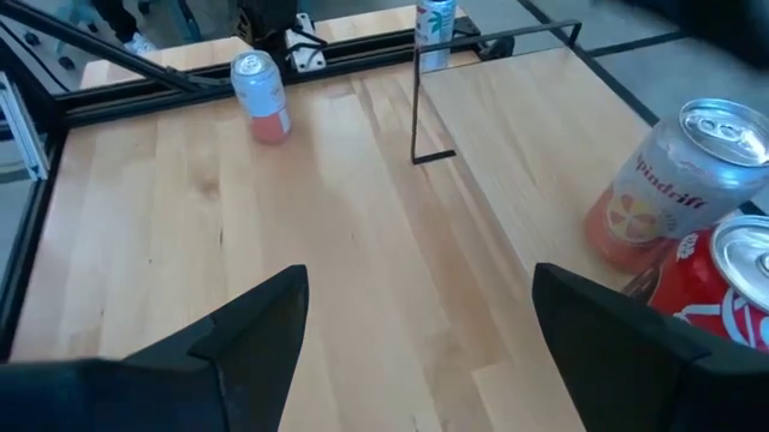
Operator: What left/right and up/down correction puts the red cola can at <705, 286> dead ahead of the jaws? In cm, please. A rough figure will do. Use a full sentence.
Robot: To center the red cola can at <705, 286> on the tool axis, the gripper moves 13 centimeters right and 4 centimeters down.
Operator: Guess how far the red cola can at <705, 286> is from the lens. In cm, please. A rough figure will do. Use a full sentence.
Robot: The distance between the lens and the red cola can at <705, 286> is 17 centimeters.
